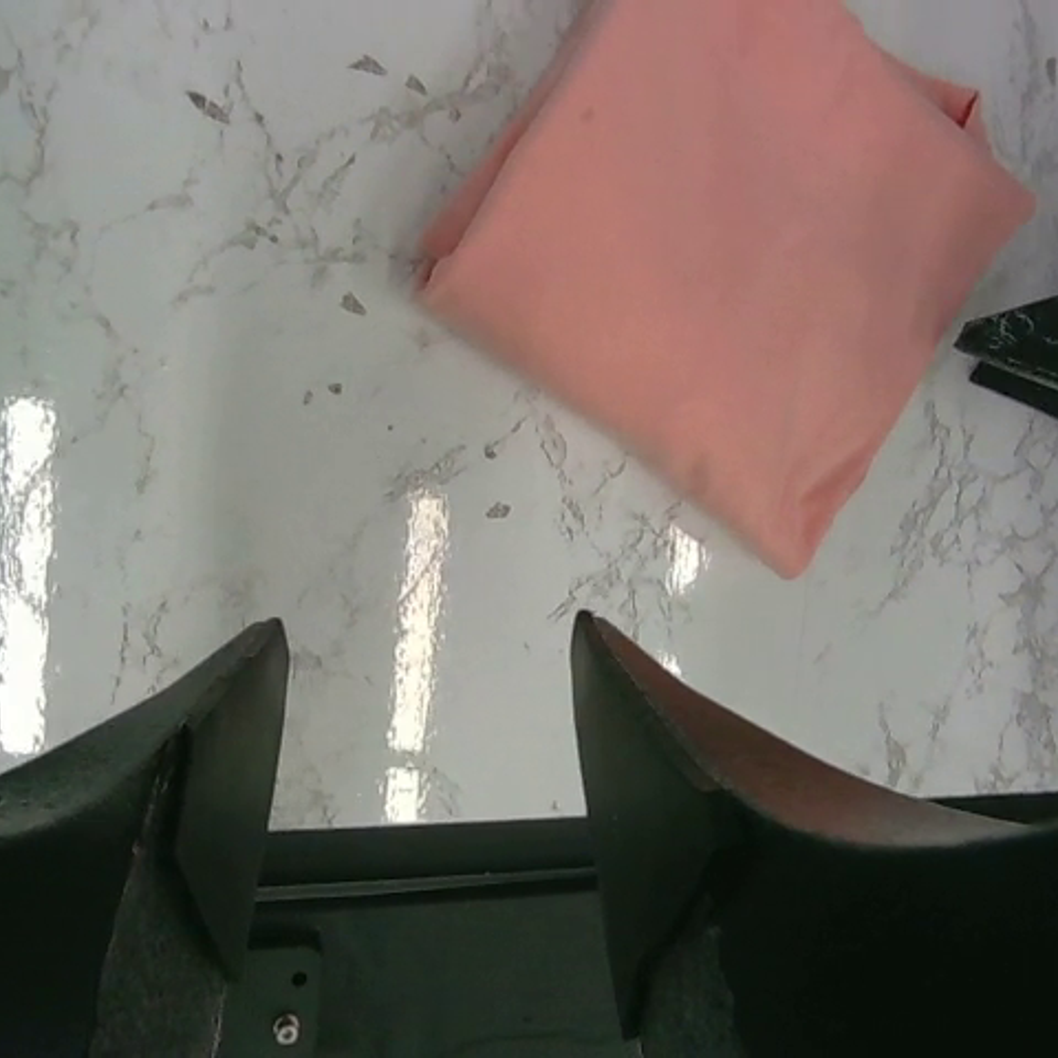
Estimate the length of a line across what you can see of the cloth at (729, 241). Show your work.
Actual size ≈ 19.7 cm
Edges: (600, 422), (872, 44)
Apparent size = sqrt((872 - 600)^2 + (422 - 44)^2) = 466 px
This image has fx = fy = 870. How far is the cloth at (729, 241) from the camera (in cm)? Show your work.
Distance = focal length * actual size / apparent size = 870 * 19.7 / 466 = 36.8 cm
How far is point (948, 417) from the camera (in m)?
0.439
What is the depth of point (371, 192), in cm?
33.9
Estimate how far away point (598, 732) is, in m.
0.125
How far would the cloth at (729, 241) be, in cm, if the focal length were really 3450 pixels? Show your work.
Distance = focal length * actual size / apparent size = 3450 * 19.7 / 466 = 145.8 cm
